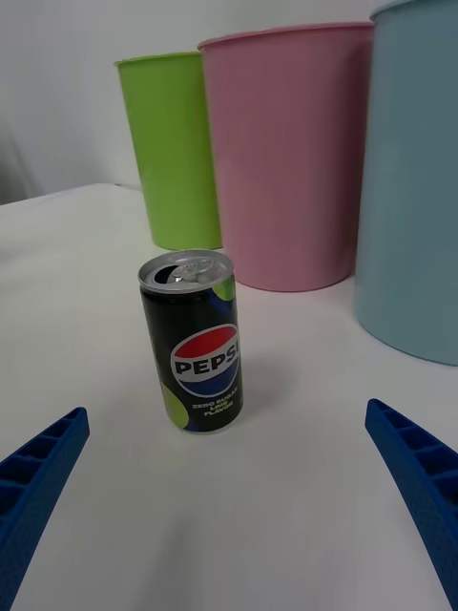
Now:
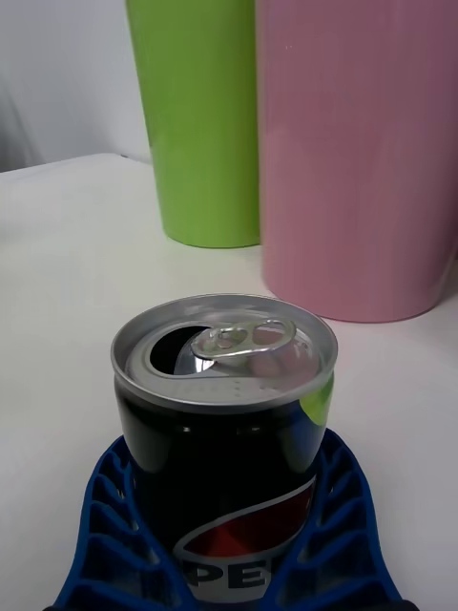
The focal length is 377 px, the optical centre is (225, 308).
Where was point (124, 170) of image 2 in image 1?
[118, 196]
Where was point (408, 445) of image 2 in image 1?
[303, 351]
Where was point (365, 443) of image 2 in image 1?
[277, 352]
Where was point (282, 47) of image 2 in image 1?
[221, 115]
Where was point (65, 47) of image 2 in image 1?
[66, 97]
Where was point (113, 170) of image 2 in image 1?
[108, 197]
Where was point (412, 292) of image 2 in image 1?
[320, 268]
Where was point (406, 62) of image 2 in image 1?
[289, 126]
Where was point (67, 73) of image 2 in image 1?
[67, 118]
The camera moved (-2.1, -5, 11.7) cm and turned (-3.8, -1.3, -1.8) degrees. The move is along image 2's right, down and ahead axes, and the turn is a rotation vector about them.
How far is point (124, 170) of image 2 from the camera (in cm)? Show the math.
Match in image 1: (118, 196)
Lens distortion: small
With the camera's turn undone = (118, 196) rotated by (3.8, 1.3, 1.8) degrees = (129, 166)
Parallax in x = 129 - 124 = 5 px, too small to triangulate
Estimated depth ≈ 67.0 cm
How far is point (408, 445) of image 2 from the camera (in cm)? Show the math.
Match in image 1: (303, 351)
Lens distortion: small
With the camera's turn undone = (303, 351) rotated by (3.8, 1.3, 1.8) degrees = (311, 329)
Parallax in y = 329 - 445 = -116 px
Pixels from centre = 329 - 308 = 21 px
Depth = (focal length * move down - pixels from centre * move ahead) / parallax = (377 * (-5) - 21 * 11.7) / (-116) = (-1885 - 245.7) / (-116) = -2130.7 / (-116) = 18.4 cm
